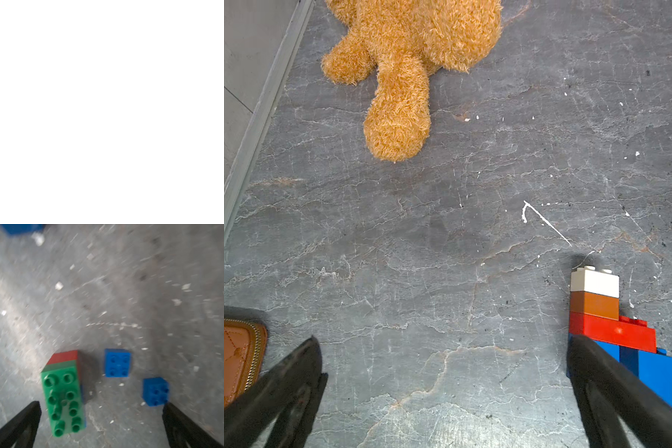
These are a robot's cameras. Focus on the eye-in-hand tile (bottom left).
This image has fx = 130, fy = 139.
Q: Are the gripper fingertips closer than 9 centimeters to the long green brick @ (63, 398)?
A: Yes.
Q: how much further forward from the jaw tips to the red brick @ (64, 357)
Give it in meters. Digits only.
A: 0.059
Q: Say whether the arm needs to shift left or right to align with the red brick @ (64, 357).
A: left
